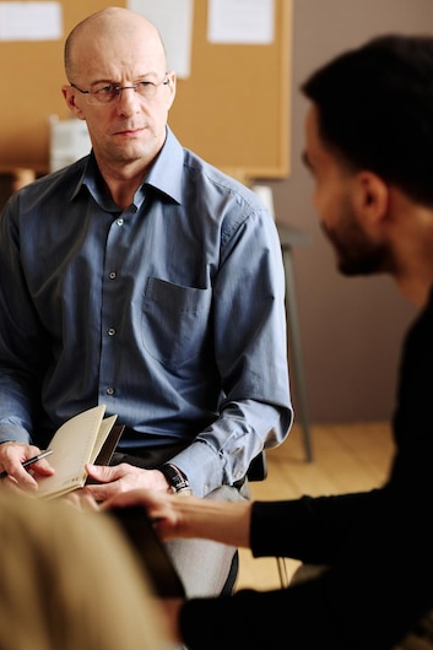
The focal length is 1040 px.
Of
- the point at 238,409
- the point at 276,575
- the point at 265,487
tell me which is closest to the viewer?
the point at 238,409

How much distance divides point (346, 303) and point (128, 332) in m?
2.08

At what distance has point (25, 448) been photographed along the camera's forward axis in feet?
5.82

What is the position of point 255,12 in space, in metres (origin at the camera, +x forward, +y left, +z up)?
(3.56, -0.13, 1.06)

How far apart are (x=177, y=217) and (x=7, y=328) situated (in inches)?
15.5

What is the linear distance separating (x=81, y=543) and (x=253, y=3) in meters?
3.14

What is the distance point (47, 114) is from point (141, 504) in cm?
243

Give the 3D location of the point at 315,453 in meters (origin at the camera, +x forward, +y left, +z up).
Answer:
(3.65, -0.35, -0.45)

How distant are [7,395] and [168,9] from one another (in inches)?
78.7

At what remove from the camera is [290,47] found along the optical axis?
11.9 ft

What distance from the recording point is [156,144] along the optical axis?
1.89m

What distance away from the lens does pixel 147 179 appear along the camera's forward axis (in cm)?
188

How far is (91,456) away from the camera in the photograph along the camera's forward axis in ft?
5.40

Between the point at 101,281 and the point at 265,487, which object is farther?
the point at 265,487

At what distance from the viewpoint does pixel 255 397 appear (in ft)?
5.97

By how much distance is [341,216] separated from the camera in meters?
1.22

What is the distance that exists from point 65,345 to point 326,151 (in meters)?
0.85

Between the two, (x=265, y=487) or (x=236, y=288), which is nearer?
(x=236, y=288)

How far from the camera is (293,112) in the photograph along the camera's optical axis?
366cm

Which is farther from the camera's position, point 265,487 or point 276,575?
point 265,487

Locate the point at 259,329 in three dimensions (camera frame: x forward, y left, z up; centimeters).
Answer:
(183, -8, -1)

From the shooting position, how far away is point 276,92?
3.61 metres

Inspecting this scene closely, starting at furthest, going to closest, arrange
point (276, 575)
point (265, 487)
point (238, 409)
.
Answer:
point (265, 487), point (276, 575), point (238, 409)
